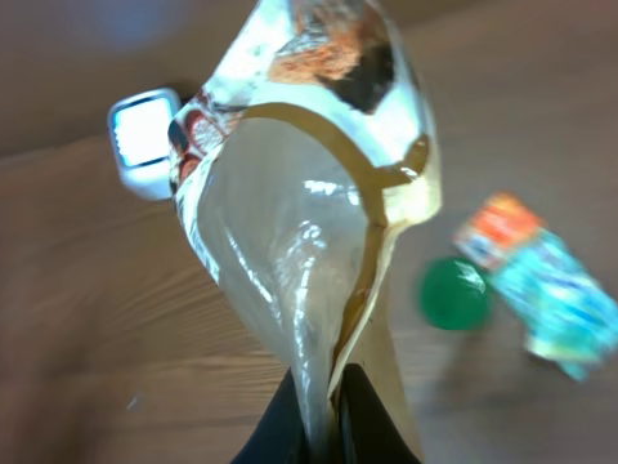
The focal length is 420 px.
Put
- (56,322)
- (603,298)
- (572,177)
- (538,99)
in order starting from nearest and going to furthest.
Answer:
(603,298)
(572,177)
(538,99)
(56,322)

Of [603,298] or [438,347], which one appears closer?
[603,298]

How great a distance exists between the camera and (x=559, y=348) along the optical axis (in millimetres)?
337

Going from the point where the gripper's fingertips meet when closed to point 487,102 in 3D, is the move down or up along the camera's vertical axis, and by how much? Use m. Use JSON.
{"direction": "up", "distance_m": 0.183}

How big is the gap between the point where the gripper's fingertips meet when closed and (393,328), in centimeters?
37.5

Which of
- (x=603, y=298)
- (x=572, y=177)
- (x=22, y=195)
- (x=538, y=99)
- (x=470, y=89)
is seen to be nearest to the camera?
(x=603, y=298)

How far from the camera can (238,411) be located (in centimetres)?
50.4

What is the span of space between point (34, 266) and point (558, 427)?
0.759 m

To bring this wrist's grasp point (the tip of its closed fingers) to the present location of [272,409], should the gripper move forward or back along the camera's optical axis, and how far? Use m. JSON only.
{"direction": "back", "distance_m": 0.023}

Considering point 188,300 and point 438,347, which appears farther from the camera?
point 188,300

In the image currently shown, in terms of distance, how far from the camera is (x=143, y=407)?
55.9 cm

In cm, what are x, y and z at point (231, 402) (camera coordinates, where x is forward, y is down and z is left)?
(51.1, 20.6, 9.3)

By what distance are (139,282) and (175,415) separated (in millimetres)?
187

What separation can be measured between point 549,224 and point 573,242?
29 millimetres

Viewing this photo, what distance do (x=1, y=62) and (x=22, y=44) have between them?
0.057m

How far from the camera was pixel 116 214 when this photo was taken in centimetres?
65.3

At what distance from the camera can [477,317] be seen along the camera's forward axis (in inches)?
13.59

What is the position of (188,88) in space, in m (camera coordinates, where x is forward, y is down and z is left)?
(0.628, -0.212, 0.177)

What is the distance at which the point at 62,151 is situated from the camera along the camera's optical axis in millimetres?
736

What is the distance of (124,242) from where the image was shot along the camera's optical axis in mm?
634

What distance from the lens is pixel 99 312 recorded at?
62.3 centimetres

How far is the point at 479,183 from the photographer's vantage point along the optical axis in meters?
0.448

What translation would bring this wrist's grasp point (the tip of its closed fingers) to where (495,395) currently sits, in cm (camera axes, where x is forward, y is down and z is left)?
(30.5, 12.7, -17.7)

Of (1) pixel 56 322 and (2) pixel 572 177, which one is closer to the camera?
(2) pixel 572 177

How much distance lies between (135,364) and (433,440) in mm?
395

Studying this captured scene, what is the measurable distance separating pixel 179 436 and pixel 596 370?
0.474 m

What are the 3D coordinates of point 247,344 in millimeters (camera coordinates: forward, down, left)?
(518, 138, 74)
